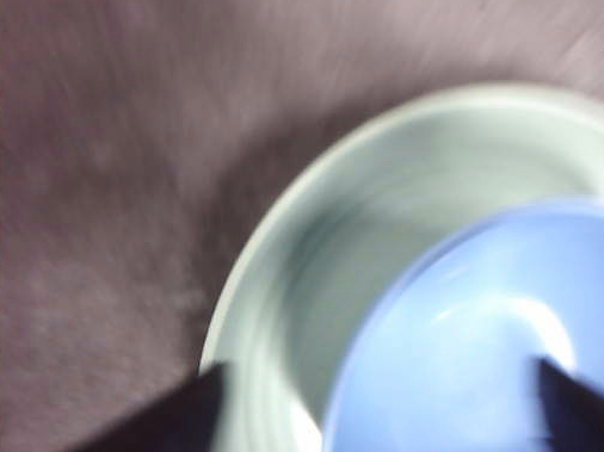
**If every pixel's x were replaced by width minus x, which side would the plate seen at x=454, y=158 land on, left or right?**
Left

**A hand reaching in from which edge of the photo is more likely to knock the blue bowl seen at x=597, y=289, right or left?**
Right

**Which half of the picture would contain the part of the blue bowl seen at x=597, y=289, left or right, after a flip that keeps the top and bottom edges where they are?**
Left

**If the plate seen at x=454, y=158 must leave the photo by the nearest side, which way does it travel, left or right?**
Right

